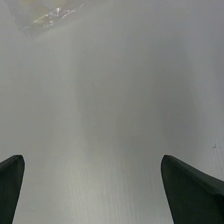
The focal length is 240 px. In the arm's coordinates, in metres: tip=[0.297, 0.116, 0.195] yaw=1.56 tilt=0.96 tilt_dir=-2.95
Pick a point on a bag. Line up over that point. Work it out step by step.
Bag: pixel (51, 0)
Going straight down, the gripper lands at: (133, 152)
Offset right in the picture: about -0.113 m
Offset up in the picture: about 0.224 m
Picture right, in the arm's axes = (cos(yaw), sin(yaw)) = (cos(1.56), sin(1.56)) = (0.011, 1.000)
Picture up, in the arm's axes = (-sin(yaw), cos(yaw)) = (-1.000, 0.011)
Move = offset right * picture right + offset up * picture up = -0.113 * (0.011, 1.000) + 0.224 * (-1.000, 0.011) = (-0.225, -0.111) m
New position = tip + move = (0.297, 0.116) + (-0.225, -0.111) = (0.072, 0.005) m
Distance to move = sqrt((-0.225)^2 + (-0.111)^2) = 0.251 m
Lined up already (within 0.02 m)? 0.251 >= 0.02, so no
